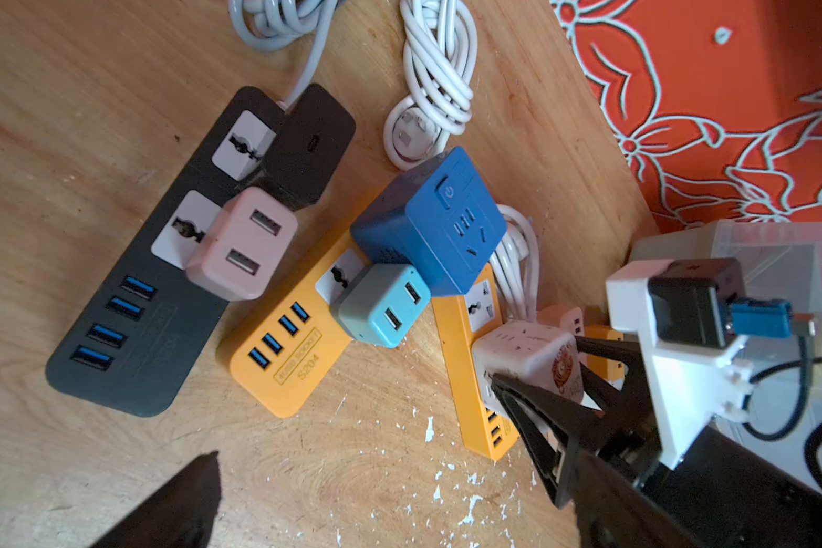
<question>you're the gripper. is the USB ports seen at (496,429) less than 40 centimeters from your fingertips?</question>
<answer>yep</answer>
